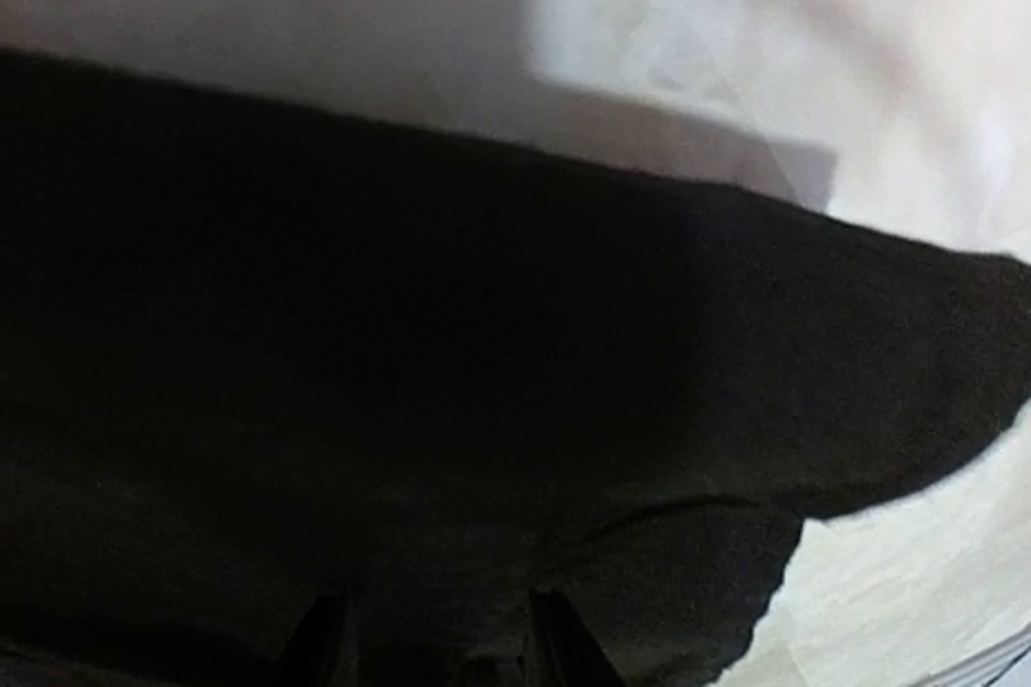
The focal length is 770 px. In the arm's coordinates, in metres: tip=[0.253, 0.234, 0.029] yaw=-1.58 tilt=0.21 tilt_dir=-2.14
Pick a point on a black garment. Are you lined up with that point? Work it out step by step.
Black garment: pixel (235, 359)
Spot straight below the gripper: (434, 603)
Offset right in the image ~ -0.018 m
Offset up in the image ~ 0.046 m
Image right, in the arm's axes = (cos(yaw), sin(yaw)) = (cos(-1.58), sin(-1.58)) = (-0.009, -1.000)
Image up, in the arm's axes = (-sin(yaw), cos(yaw)) = (1.000, -0.009)
Move = offset right * image right + offset up * image up = -0.018 * (-0.009, -1.000) + 0.046 * (1.000, -0.009) = (0.046, 0.018) m
Goal = tip + move = (0.253, 0.234) + (0.046, 0.018) = (0.299, 0.252) m
Length of the move = sqrt(0.046**2 + 0.018**2) = 0.049 m
Lined up (within 0.02 m)? 0.049 >= 0.02, so no
